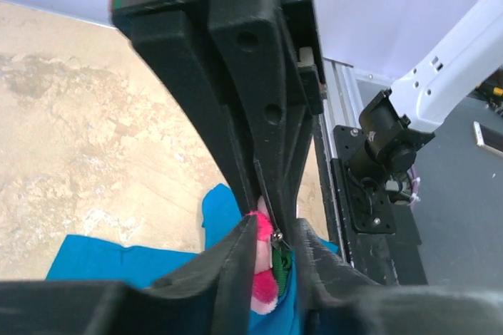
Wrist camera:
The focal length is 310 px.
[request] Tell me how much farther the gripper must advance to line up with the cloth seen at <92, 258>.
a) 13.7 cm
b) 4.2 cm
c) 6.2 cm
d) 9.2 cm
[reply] c) 6.2 cm
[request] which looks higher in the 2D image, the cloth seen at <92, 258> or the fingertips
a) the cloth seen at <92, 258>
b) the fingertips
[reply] b) the fingertips
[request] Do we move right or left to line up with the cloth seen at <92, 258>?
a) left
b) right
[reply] a) left
